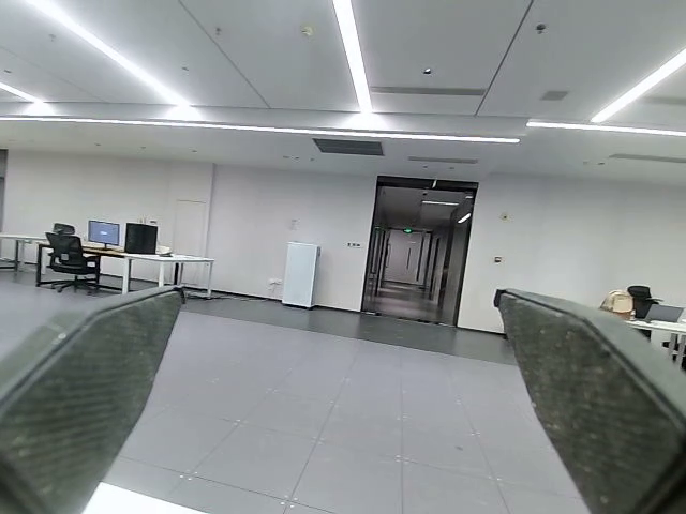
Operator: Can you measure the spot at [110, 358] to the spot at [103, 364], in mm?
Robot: 3 mm
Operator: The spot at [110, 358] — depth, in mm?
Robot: The spot at [110, 358] sits about 66 mm away.
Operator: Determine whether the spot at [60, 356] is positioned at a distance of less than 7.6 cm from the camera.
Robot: yes
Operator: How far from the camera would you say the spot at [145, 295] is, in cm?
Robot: Depth: 8.1 cm.
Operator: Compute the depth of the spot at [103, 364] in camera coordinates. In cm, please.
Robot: It's 6.3 cm away.
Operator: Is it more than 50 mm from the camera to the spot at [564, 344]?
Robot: yes
